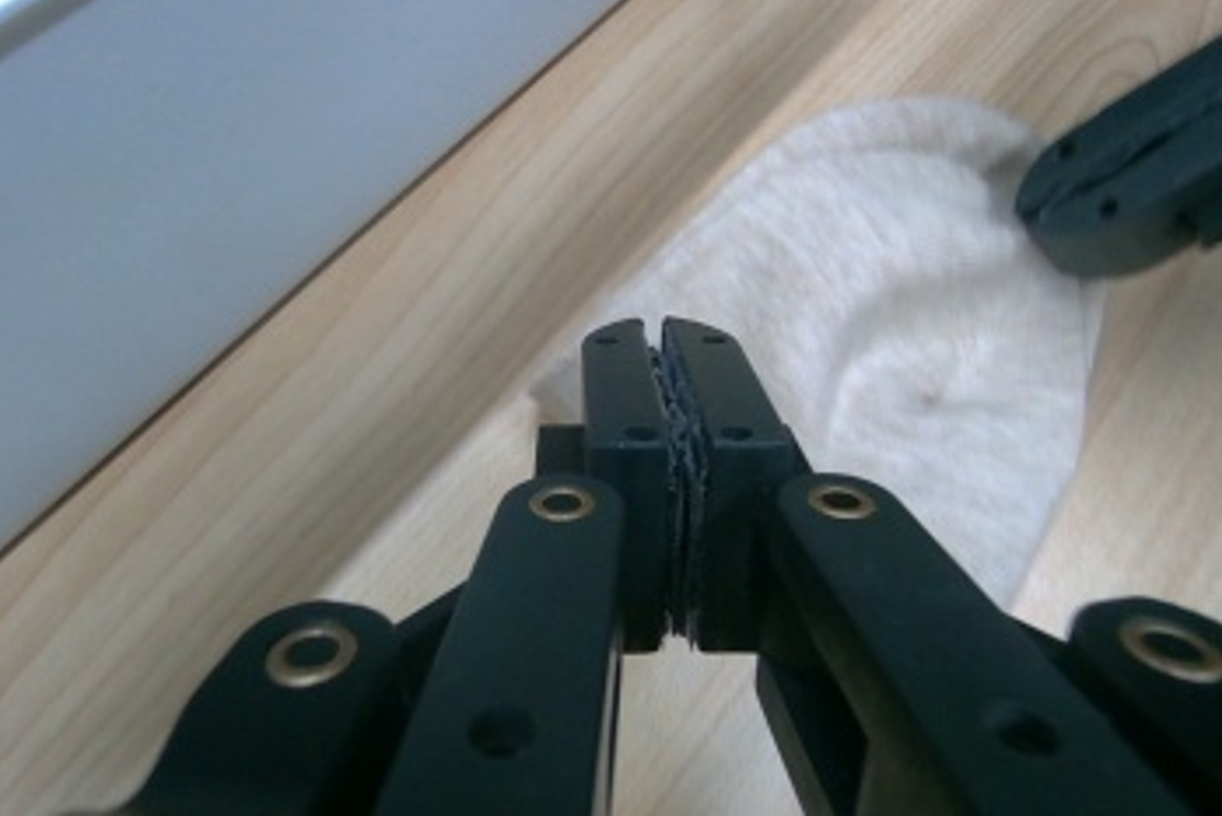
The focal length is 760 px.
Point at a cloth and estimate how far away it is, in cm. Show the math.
Pixel: (852, 257)
Edge pixels: (736, 177), (1083, 413)
Apparent size = sqrt((1083 - 736)**2 + (413 - 177)**2) = 420 px
Actual size ~ 6.9 cm
Distance = focal length * actual size / apparent size = 760 * 6.9 / 420 = 12.5 cm
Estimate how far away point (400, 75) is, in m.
0.125
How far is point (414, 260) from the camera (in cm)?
15.3
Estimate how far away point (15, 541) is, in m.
0.128
